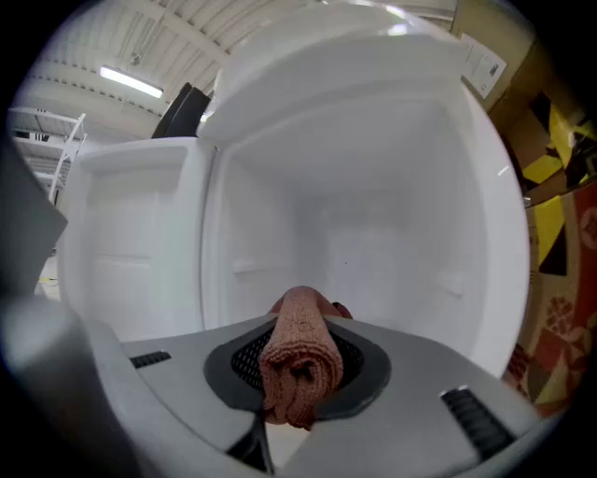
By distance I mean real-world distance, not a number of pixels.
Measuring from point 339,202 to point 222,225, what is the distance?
19.3 cm

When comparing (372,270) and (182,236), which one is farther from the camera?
(372,270)

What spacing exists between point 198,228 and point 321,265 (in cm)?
20.2

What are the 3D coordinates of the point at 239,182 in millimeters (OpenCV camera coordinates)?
(-80, -75, 172)

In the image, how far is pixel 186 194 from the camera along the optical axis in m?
0.138

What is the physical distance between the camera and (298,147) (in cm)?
15.4

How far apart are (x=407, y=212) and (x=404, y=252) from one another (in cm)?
6.4

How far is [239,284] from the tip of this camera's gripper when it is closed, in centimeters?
10.2

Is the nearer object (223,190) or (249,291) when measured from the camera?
(223,190)

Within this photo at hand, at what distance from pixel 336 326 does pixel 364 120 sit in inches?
6.76

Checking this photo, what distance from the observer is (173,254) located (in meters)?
0.130

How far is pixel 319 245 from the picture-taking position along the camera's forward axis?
0.257 meters

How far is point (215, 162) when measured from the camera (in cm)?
15.1

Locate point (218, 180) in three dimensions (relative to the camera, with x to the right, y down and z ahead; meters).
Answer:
(-0.098, -0.070, 0.150)

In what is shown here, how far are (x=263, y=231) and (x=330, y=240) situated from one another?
0.118m

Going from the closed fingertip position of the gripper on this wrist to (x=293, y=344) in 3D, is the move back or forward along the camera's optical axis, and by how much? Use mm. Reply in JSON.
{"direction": "back", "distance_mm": 53}

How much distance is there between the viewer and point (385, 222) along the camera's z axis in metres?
0.210

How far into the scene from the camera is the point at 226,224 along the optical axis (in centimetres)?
16.0

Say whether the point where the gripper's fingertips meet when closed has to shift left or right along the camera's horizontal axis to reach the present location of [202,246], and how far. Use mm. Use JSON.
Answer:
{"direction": "left", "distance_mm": 105}

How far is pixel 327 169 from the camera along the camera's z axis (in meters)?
0.189

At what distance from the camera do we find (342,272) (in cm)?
23.7

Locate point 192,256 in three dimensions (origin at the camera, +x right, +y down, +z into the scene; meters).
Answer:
(-0.124, 0.021, 0.140)

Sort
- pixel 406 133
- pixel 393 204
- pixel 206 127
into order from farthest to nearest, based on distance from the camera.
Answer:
pixel 393 204 → pixel 206 127 → pixel 406 133

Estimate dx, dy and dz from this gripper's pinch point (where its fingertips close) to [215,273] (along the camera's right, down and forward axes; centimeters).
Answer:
(-9.0, -1.3, 4.1)

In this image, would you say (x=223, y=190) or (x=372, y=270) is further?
(x=372, y=270)

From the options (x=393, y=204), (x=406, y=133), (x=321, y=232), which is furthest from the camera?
(x=321, y=232)

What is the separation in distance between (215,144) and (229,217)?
10.3cm
